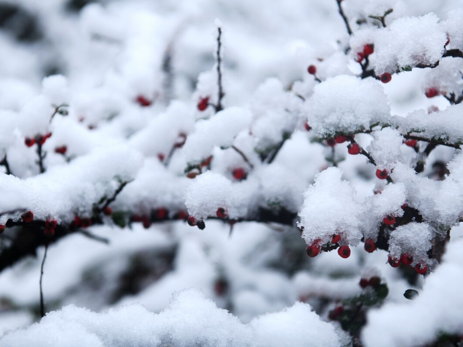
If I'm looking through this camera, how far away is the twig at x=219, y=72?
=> The depth of the twig at x=219, y=72 is 0.28 m.
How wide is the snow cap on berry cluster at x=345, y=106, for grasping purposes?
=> The width across the snow cap on berry cluster at x=345, y=106 works out to 0.04 m.
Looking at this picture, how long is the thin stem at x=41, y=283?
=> The physical length of the thin stem at x=41, y=283 comes to roughly 0.04 m.
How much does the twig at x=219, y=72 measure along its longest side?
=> The estimate for the length of the twig at x=219, y=72 is 0.06 m.
